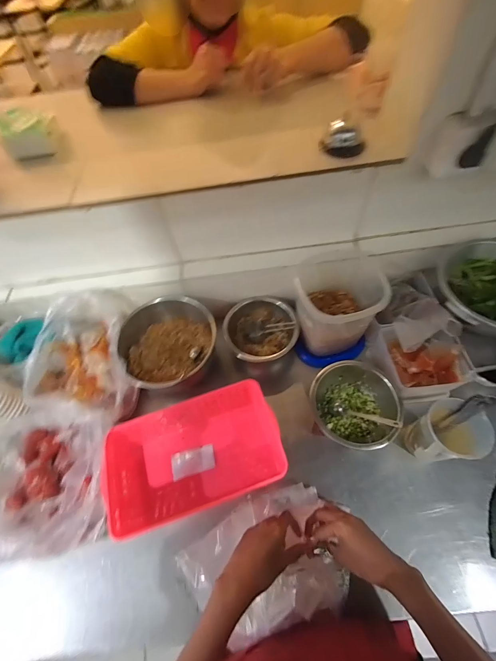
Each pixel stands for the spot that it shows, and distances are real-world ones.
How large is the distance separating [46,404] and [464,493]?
0.79 meters

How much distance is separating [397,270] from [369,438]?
1.279 feet

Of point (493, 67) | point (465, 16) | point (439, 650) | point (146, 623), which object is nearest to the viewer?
point (439, 650)

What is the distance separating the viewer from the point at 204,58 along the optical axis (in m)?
0.65

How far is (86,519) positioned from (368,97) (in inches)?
38.46

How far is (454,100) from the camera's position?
42.0 centimetres

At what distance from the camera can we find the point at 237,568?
354 mm

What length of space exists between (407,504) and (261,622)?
0.32 meters

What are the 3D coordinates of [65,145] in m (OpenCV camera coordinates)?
(-0.406, -0.413, 0.627)

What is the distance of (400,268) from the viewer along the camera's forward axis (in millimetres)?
662

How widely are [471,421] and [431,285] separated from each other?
30.6cm

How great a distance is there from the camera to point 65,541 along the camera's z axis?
0.42m

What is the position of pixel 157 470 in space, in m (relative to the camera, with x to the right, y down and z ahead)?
(-0.175, 0.273, 0.548)

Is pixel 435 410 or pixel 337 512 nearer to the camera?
pixel 337 512

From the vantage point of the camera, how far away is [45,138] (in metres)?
0.60

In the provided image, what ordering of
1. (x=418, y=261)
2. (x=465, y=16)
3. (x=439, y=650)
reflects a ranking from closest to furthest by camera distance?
1. (x=439, y=650)
2. (x=465, y=16)
3. (x=418, y=261)

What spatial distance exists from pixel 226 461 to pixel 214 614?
0.787 ft

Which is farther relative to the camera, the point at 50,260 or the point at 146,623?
the point at 50,260

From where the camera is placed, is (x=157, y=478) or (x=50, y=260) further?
(x=50, y=260)

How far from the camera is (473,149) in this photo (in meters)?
0.43

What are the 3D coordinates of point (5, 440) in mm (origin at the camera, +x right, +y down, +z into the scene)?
(-435, 198, 506)

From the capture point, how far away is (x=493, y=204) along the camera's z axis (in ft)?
2.09

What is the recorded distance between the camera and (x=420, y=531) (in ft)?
1.65
